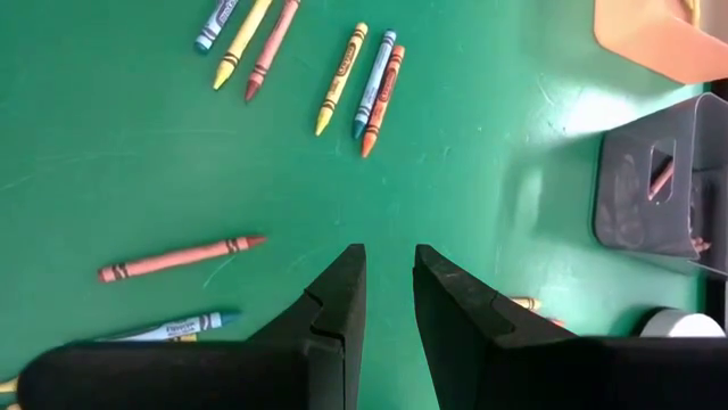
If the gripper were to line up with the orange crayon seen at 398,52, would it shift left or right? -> Right.
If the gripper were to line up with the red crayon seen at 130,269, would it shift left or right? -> Left.
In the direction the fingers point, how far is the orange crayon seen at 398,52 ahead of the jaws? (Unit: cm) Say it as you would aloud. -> Twenty centimetres.
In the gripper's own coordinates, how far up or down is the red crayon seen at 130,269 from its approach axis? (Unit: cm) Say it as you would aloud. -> Down: five centimetres.
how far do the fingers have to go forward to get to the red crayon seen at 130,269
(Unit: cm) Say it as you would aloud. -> Eight centimetres.
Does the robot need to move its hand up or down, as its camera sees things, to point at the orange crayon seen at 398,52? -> Up.
